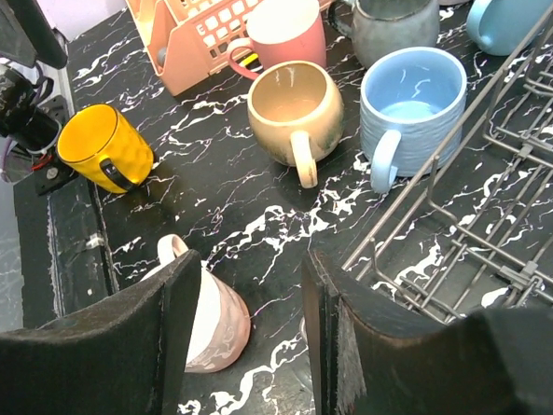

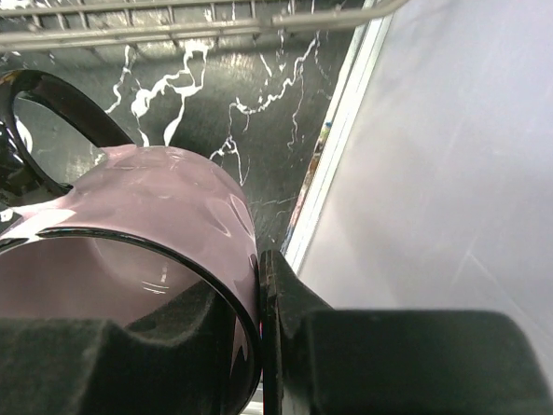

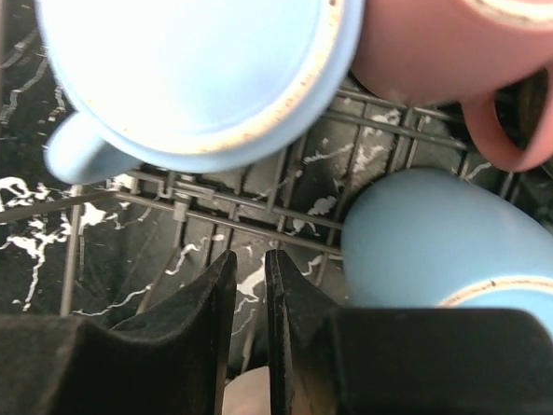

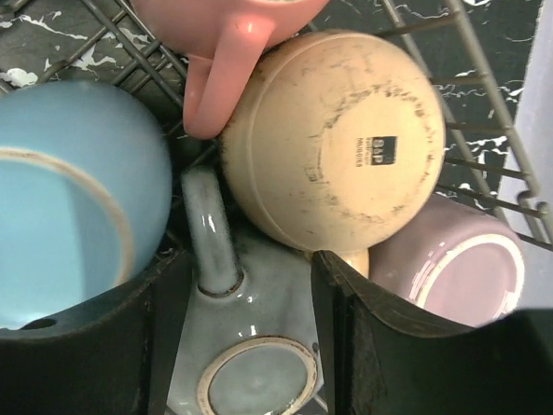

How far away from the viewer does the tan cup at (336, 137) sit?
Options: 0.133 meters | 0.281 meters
0.133 meters
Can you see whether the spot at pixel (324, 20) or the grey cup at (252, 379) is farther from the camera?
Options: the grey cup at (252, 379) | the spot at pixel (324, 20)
the spot at pixel (324, 20)
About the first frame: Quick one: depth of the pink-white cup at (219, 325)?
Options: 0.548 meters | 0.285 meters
0.285 meters
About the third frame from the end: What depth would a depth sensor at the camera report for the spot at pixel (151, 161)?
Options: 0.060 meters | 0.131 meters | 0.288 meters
0.131 meters
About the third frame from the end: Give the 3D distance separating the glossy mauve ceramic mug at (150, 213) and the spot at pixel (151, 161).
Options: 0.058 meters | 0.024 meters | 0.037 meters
0.037 meters
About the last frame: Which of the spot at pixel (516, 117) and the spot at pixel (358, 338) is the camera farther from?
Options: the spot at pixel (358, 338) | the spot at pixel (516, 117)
the spot at pixel (516, 117)
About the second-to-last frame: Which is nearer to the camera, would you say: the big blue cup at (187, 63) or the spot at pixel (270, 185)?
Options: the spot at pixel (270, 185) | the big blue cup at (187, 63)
the big blue cup at (187, 63)
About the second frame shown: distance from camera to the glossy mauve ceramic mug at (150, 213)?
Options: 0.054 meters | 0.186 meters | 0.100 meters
0.100 meters
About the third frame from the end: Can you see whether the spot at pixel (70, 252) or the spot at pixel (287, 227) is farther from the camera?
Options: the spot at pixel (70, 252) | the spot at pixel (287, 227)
the spot at pixel (287, 227)
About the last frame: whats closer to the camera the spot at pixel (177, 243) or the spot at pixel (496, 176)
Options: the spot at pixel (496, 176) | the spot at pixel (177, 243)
the spot at pixel (177, 243)
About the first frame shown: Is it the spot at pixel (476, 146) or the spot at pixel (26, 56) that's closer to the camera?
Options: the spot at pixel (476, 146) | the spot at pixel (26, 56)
the spot at pixel (26, 56)
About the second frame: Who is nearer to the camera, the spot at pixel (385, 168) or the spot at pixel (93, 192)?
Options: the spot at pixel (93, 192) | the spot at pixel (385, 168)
the spot at pixel (93, 192)
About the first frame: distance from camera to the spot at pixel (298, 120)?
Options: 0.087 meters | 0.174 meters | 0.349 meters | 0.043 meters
0.349 meters
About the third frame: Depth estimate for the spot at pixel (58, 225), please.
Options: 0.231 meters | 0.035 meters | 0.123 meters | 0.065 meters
0.231 meters
